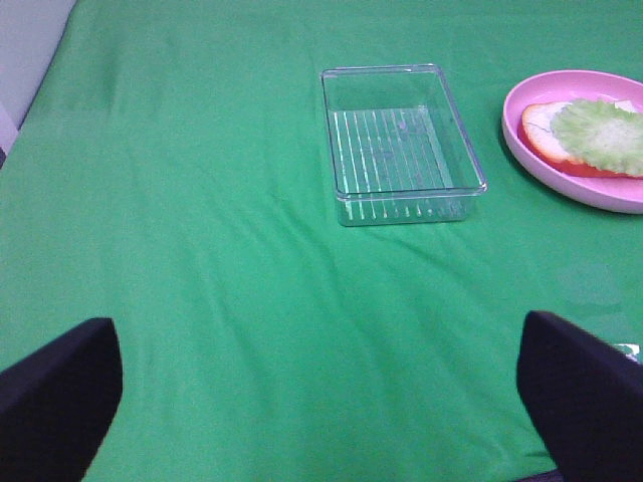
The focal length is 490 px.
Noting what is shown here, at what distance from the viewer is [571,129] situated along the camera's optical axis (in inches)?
20.41

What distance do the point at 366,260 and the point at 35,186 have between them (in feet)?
1.09

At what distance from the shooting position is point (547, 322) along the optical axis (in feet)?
0.36

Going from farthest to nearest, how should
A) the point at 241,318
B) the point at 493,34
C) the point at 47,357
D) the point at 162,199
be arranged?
the point at 493,34 → the point at 162,199 → the point at 241,318 → the point at 47,357

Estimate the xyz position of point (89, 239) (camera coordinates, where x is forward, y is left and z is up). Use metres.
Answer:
(0.452, 0.208, -0.018)

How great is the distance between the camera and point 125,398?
0.36m

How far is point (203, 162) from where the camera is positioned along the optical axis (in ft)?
1.70

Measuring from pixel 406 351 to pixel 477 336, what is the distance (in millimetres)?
60

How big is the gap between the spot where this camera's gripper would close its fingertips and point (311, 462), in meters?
0.25

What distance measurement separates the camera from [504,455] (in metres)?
0.34

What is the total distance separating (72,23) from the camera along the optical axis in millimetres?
686

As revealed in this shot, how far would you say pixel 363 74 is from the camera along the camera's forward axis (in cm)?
54.9

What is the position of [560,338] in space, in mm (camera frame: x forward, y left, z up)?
(104, -50, -25)

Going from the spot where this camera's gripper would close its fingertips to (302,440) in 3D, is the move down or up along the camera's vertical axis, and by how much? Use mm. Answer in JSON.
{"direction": "down", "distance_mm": 121}

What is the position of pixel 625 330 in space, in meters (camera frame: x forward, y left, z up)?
(0.401, -0.245, -0.089)

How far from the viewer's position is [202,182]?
1.639ft

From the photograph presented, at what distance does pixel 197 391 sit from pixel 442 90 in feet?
1.25

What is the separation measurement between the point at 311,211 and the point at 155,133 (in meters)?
0.21

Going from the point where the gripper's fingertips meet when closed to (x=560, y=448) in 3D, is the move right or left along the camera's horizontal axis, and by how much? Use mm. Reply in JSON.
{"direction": "right", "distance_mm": 51}

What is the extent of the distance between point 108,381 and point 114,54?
0.62 meters

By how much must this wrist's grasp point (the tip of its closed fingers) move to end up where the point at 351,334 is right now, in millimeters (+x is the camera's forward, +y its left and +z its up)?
(273, -25, -60)

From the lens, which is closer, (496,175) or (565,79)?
(496,175)

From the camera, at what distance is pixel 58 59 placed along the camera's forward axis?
63.2 centimetres

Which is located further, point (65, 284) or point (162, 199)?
point (162, 199)

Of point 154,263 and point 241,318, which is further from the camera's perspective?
point 154,263

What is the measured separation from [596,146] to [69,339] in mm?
526

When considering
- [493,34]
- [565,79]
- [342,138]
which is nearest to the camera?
[342,138]
